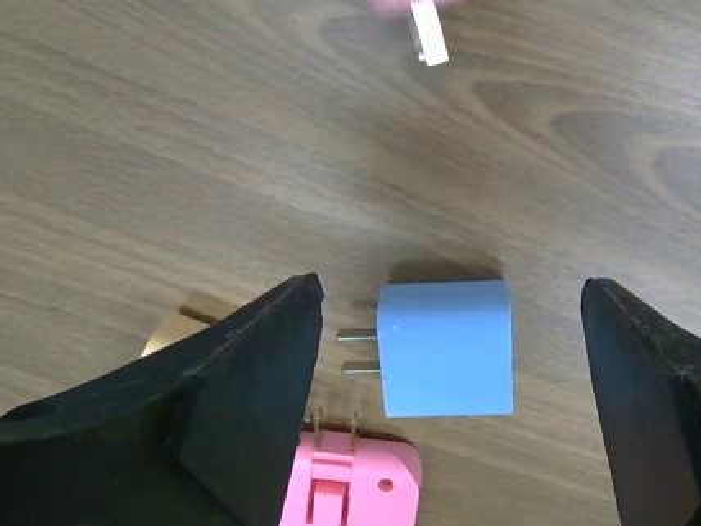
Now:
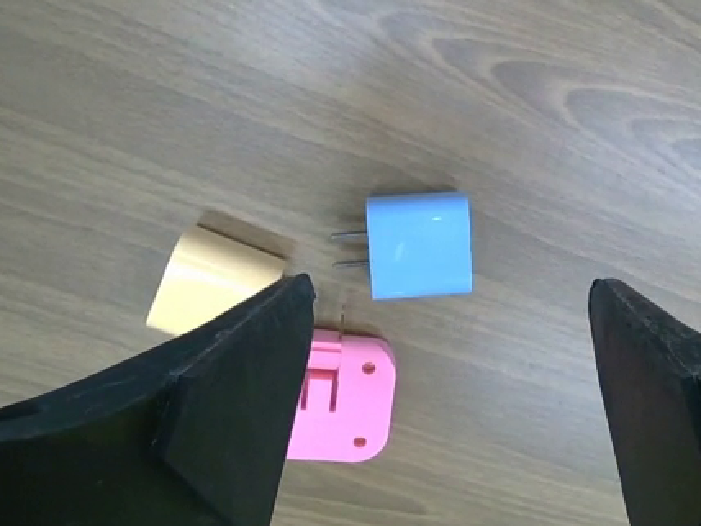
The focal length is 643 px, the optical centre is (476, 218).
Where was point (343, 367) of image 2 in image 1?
[355, 482]
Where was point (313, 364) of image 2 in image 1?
[320, 476]
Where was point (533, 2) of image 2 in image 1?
[613, 29]
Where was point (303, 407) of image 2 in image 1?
[309, 521]
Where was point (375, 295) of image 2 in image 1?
[389, 413]
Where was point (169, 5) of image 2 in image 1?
[127, 43]
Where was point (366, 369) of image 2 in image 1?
[382, 485]
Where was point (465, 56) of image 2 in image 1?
[516, 104]
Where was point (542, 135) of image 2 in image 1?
[618, 206]
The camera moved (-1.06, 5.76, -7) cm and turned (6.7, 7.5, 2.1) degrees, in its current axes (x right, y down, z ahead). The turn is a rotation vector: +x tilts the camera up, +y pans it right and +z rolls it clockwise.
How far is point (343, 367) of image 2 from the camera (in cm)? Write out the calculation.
In image 1: (355, 482)
Lens distortion: small
Without the rotation = (355, 482) rotated by (-6.7, -7.5, -2.1) degrees = (267, 592)
Disparity in y = 592 - 367 = 225 px
Pixels from centre = 592 - 218 = 374 px
Depth = (focal length * move down - pixels from centre * move ahead) / disparity = (643 * 5.76 - 374 * (-7)) / 225 = (3703.68 - (-2618)) / 225 = 6321.68 / 225 = 28.1 cm
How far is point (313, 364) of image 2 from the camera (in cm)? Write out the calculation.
In image 1: (320, 476)
Lens distortion: small
Without the rotation = (320, 476) rotated by (-6.7, -7.5, -2.1) degrees = (227, 590)
Disparity in y = 590 - 364 = 226 px
Pixels from centre = 590 - 218 = 372 px
Depth = (focal length * move down - pixels from centre * move ahead) / disparity = (643 * 5.76 - 372 * (-7)) / 226 = (3703.68 - (-2604)) / 226 = 6307.68 / 226 = 27.9 cm
